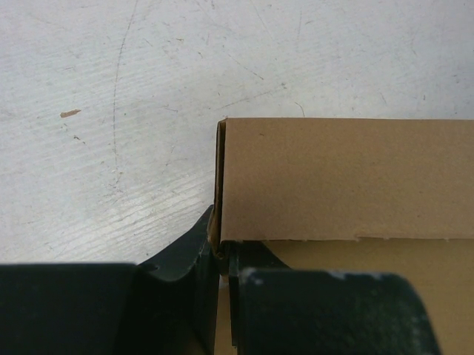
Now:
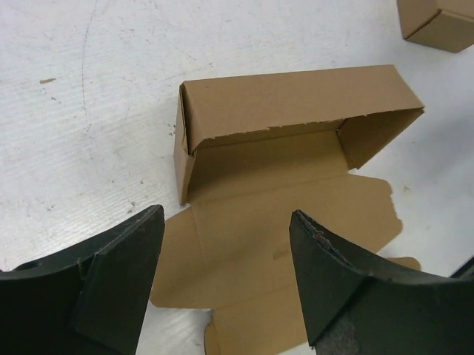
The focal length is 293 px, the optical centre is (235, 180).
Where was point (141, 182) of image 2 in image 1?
hidden
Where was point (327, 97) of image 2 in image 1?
out of view
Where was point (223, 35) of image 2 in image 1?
[301, 43]
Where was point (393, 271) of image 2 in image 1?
on the gripper
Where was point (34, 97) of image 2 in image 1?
[52, 136]
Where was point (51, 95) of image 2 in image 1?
[74, 133]
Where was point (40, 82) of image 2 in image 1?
[61, 115]
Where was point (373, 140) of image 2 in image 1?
out of view
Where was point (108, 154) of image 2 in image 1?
[143, 215]
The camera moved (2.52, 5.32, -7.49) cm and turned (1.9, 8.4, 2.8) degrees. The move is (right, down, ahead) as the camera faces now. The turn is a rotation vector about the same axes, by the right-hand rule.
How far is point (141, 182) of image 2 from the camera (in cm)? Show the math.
In image 1: hidden, so can't triangulate
Estimated depth ≈ 24.8 cm
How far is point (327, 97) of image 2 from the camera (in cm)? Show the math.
In image 1: out of view, so can't triangulate
Estimated depth ≈ 20.0 cm
